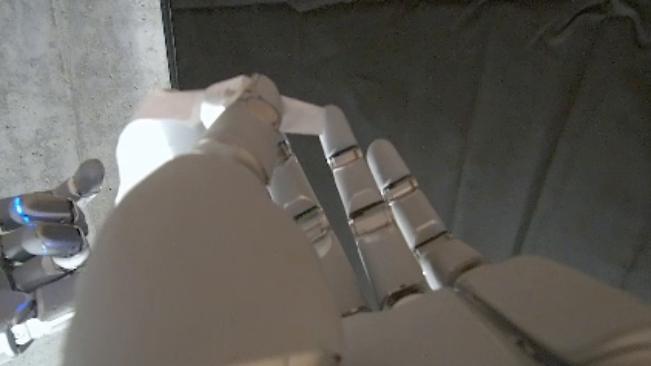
- Based on this photo, what's the distance between point 56,153 and point 488,50?
a: 390 millimeters
b: 1657 millimeters
c: 804 millimeters
- c
- Point 56,153 is how far from the camera?
a: 2446 millimeters
b: 697 millimeters
c: 372 millimeters
d: 1306 millimeters
- b
- quick q: point 528,244 under 300 millimeters from the cam?
a: Yes
b: No
- b
- Tell me the distance from the viewpoint to point 333,30.
a: 1162 millimeters
b: 550 millimeters
- b
- 200 millimeters: is point 566,61 farther than that from the camera?
a: Yes
b: No
- a
